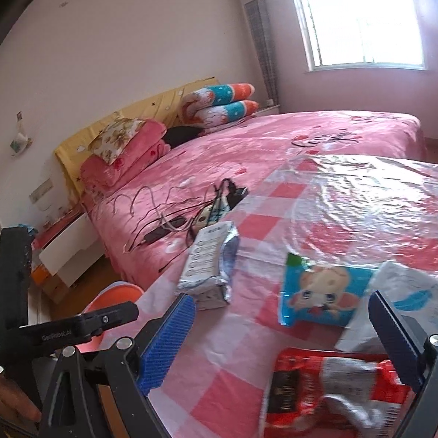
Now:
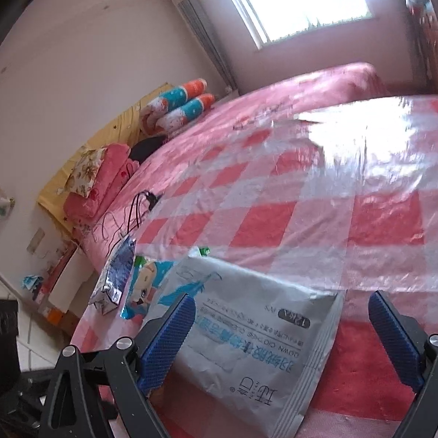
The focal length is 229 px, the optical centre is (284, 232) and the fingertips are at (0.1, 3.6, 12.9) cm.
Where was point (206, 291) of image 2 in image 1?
[435, 299]
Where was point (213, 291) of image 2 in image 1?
out of view
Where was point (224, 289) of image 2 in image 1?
out of view
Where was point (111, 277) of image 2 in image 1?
[223, 268]
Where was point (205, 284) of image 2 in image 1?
[432, 293]
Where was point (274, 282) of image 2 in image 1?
out of view
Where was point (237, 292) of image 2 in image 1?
out of view
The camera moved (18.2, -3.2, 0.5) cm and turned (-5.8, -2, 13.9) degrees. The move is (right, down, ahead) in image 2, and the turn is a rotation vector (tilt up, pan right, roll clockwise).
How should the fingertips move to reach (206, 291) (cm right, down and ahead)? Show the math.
Same point in image 1: (435, 299)
Lens distortion: too large to triangulate
Depth ≈ 14.0 cm
Right of the camera ≈ -5.1 cm
Down from the camera ≈ 3.8 cm
Offset = (right, down, depth) − fingertips = (-5.1, 3.8, 14.0) − (0.1, 3.6, 12.9) = (-5.2, 0.2, 1.1) cm
If I closed now, would that point be between the fingertips? no
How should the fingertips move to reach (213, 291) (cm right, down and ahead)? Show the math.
Same point in image 1: out of view, so can't triangulate
Depth ≈ 13.9 cm
Right of the camera ≈ -4.6 cm
Down from the camera ≈ 3.8 cm
Offset = (right, down, depth) − fingertips = (-4.6, 3.8, 13.9) − (0.1, 3.6, 12.9) = (-4.7, 0.2, 1.0) cm
If I closed now, would that point be between the fingertips? maybe
